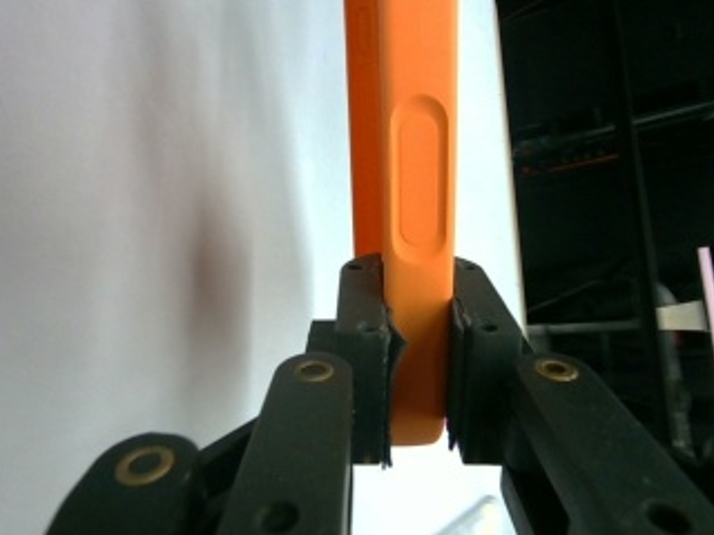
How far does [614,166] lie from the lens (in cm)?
183.7

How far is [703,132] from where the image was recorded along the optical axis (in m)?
1.78

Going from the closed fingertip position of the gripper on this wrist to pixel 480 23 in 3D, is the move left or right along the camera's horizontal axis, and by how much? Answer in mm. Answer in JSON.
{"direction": "right", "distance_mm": 111}

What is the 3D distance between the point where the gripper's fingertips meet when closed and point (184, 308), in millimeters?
67

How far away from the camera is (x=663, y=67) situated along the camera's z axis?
1676 millimetres

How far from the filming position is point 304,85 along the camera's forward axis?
20.6 cm

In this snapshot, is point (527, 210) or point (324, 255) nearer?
point (324, 255)

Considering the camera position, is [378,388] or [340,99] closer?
[378,388]

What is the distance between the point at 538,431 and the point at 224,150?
0.441ft

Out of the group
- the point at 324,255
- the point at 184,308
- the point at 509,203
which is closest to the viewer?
the point at 184,308

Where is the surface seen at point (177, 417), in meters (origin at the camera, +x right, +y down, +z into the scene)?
(-0.049, 0.041, 0.134)

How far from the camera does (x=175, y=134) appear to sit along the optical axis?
14.6cm

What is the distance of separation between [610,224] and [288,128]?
1.88 metres

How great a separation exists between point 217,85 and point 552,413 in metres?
0.15

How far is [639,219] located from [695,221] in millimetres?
856

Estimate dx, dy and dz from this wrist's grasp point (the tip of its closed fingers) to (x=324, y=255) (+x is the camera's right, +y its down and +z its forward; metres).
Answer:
(-0.024, -0.011, 0.090)

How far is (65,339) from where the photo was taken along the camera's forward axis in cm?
11.2

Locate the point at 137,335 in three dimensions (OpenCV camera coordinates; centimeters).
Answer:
(-5.7, 1.8, 12.7)

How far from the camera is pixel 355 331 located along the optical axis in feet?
0.26

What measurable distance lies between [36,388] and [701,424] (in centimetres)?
181.8

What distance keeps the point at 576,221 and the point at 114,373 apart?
1980 millimetres

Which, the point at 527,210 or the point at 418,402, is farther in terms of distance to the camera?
the point at 527,210

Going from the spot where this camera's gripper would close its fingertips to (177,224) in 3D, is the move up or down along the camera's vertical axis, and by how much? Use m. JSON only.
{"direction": "up", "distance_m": 0.019}

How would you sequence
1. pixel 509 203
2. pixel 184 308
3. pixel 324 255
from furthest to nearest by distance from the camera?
pixel 509 203 > pixel 324 255 > pixel 184 308

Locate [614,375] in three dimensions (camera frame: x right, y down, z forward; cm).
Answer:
(88.0, 36.9, 162.9)

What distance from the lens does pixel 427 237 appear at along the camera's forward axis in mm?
83

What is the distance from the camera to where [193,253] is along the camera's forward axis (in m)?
0.15
